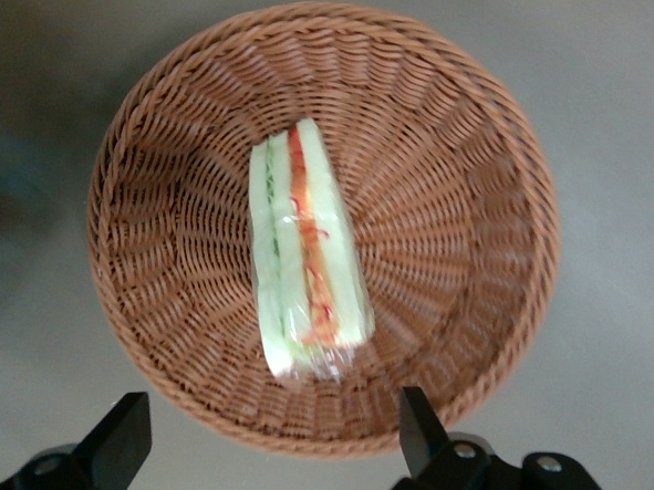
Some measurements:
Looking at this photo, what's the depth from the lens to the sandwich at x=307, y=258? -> approx. 219 mm
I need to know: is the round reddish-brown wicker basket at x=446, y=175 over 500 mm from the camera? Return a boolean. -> false
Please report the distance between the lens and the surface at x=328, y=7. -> approx. 230 mm
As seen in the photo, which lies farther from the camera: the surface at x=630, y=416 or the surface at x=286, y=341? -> the surface at x=630, y=416
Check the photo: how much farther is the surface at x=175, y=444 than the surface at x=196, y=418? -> approx. 68 mm
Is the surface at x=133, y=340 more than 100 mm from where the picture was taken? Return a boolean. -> true
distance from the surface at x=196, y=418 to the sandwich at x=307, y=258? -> approx. 161 mm
